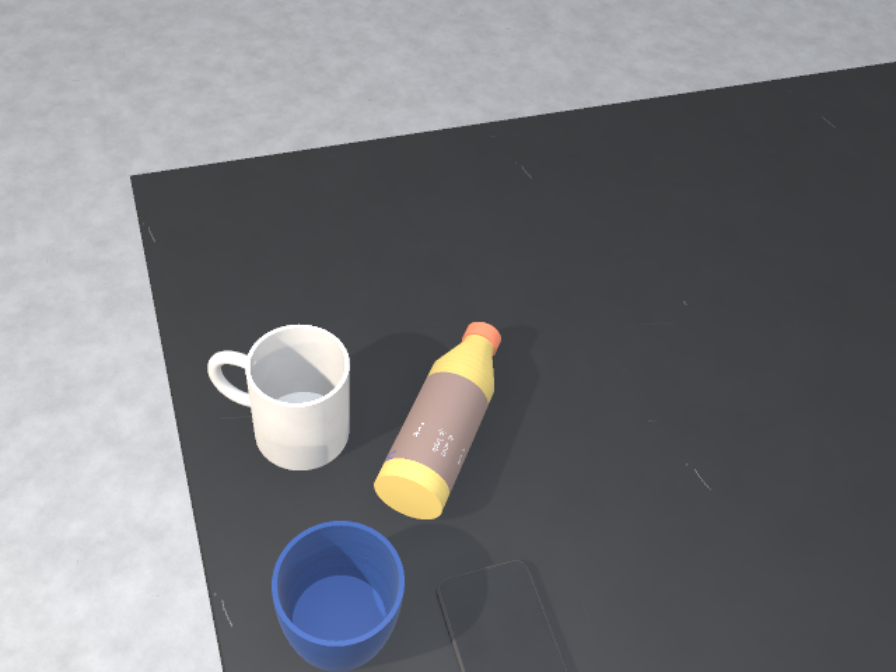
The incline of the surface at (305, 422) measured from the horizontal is 90°.
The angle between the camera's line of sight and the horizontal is 51°.
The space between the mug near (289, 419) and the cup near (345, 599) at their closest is 7.9 cm.
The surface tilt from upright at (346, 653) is 2°.
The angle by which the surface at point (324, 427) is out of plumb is 0°.
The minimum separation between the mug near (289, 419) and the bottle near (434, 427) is 4.0 cm.
